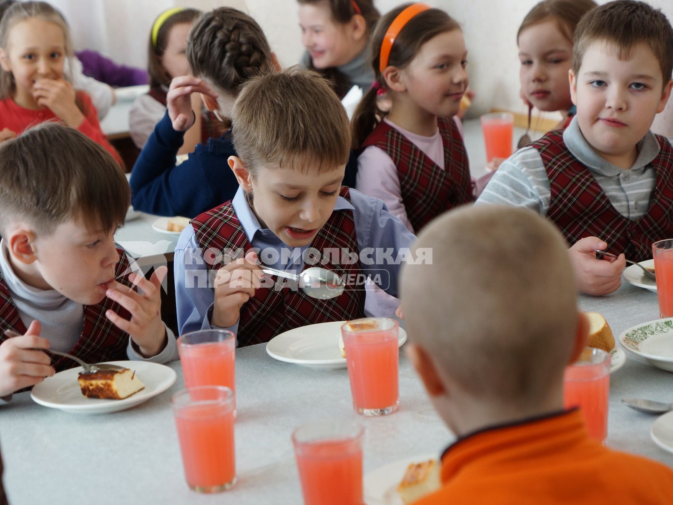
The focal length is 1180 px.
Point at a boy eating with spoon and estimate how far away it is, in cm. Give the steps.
Position in the image: (63, 260)
Edge pixels: (42, 125), (76, 364)
Span in the image = √((76 - 42)² + (364 - 125)²) = 241 px
Actual span ≈ 34.2 cm
Depth = focal length × actual span / span in the image = 1180 × 34.2 / 241 = 167.5 cm
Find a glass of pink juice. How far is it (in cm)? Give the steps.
Position in the image: (206, 436)
Edge pixels: (201, 386), (212, 492)
Span in the image = √((212 - 201)² + (492 - 386)²) = 107 px
Actual span ≈ 11.9 cm
Depth = focal length × actual span / span in the image = 1180 × 11.9 / 107 = 131.2 cm
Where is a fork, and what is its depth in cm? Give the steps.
Position in the image: (80, 362)
Edge pixels: (4, 333), (121, 370)
Span in the image = √((121 - 4)² + (370 - 333)²) = 123 px
Actual span ≈ 16.6 cm
Depth = focal length × actual span / span in the image = 1180 × 16.6 / 123 = 159.3 cm
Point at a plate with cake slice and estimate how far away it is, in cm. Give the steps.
Position in the image: (104, 387)
Edge pixels: (32, 397), (176, 378)
Span in the image = √((176 - 32)² + (397 - 378)²) = 145 px
Actual span ≈ 18.9 cm
Depth = focal length × actual span / span in the image = 1180 × 18.9 / 145 = 153.8 cm
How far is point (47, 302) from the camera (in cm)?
175.3
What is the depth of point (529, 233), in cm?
109.1
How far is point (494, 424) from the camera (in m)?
1.089
